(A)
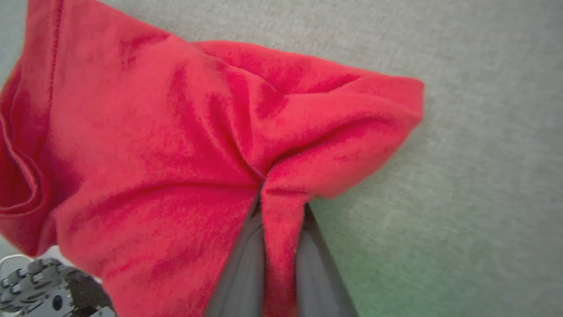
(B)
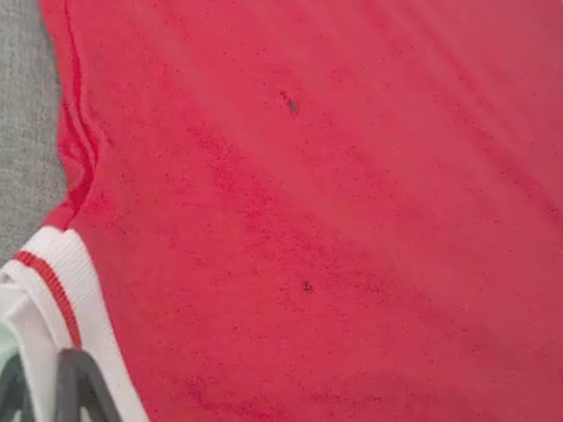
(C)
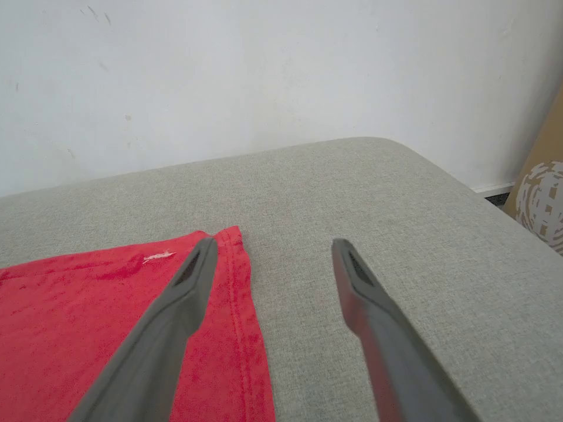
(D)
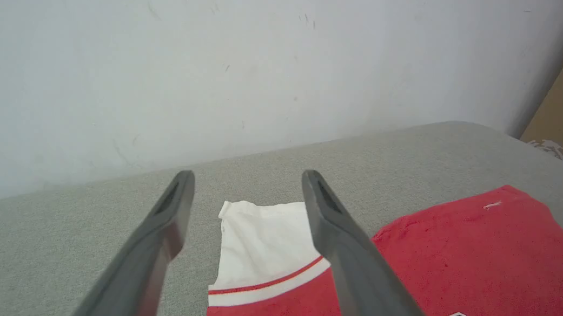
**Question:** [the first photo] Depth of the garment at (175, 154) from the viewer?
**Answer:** The picture puts the garment at (175, 154) at a depth of 102 mm.

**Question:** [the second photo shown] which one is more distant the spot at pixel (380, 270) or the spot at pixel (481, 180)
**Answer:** Comparing the spot at pixel (481, 180) and the spot at pixel (380, 270), the more distant object is the spot at pixel (481, 180).

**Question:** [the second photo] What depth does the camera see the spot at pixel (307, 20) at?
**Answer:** The depth at the spot at pixel (307, 20) is 250 mm.

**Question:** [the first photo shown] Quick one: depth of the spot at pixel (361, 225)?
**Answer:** The z-distance from the camera to the spot at pixel (361, 225) is 99 mm.

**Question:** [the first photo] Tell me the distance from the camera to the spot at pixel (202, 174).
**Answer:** The distance between the lens and the spot at pixel (202, 174) is 100 mm.

